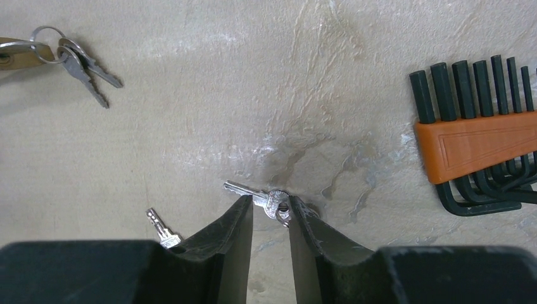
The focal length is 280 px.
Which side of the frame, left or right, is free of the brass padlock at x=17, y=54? right
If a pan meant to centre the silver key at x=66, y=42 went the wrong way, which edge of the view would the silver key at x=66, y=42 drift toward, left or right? left
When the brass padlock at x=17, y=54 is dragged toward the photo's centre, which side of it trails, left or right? left
